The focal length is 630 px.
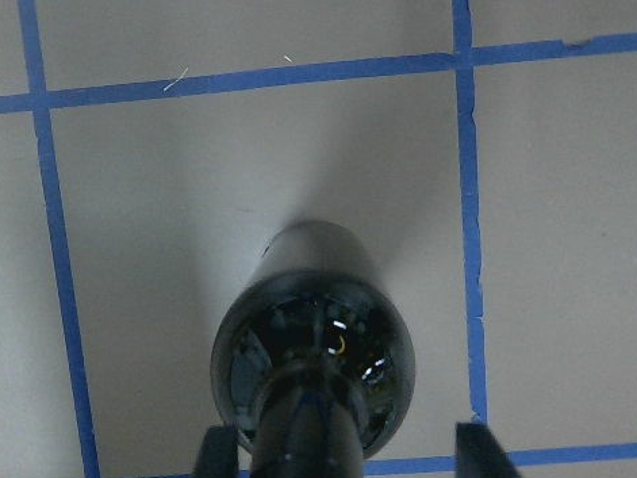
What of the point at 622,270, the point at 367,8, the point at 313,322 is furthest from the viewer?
the point at 622,270

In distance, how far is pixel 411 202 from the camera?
0.360m

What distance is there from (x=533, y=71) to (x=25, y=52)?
0.936ft

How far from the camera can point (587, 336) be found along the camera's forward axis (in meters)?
0.372

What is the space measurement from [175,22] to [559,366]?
298 mm

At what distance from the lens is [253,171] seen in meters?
0.358

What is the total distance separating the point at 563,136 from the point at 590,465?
0.656ft

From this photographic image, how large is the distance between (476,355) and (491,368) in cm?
1.2

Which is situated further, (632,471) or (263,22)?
(632,471)

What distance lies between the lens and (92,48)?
1.137 ft

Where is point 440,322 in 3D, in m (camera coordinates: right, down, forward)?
(0.072, 0.049, 0.372)

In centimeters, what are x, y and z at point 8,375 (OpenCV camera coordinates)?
(-19.1, 8.4, 38.3)

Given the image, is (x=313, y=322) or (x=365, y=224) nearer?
(x=313, y=322)

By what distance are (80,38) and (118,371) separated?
0.646ft

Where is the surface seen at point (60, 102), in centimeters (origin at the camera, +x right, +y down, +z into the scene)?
(-14.8, -7.8, 35.2)

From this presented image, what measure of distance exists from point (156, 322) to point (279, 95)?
153 millimetres

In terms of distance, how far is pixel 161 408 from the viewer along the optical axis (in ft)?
1.262

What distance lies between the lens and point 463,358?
0.376m

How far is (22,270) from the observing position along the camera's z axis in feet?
1.215

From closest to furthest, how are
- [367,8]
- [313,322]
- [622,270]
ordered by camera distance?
1. [313,322]
2. [367,8]
3. [622,270]

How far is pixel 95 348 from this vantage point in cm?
37.9

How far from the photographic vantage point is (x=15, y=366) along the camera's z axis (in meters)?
0.381

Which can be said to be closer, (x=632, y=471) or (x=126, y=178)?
(x=126, y=178)
